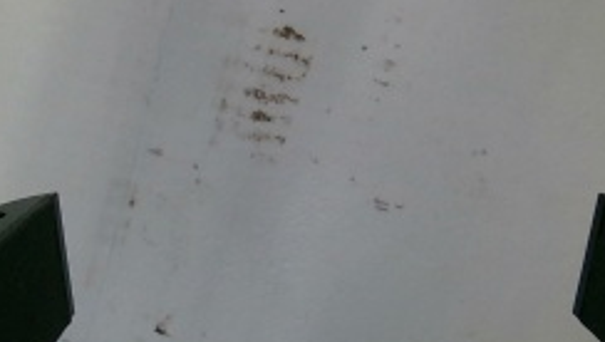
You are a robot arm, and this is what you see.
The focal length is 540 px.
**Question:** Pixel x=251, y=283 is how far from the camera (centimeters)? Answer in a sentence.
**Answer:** The distance from the camera to pixel x=251, y=283 is 30.1 cm.

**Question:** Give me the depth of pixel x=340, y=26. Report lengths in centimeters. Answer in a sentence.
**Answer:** Pixel x=340, y=26 sits 28.4 cm from the camera.

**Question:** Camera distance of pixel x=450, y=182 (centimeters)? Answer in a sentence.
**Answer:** Pixel x=450, y=182 has a depth from the camera of 29.4 cm.

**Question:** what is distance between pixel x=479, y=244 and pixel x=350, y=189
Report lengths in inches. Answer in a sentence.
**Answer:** As the crow flies, pixel x=479, y=244 to pixel x=350, y=189 is 3.0 in.

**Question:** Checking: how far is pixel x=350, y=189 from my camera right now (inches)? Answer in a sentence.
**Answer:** In camera coordinates, pixel x=350, y=189 has a depth of 11.6 in.

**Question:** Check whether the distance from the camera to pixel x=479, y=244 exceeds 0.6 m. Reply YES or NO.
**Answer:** NO.

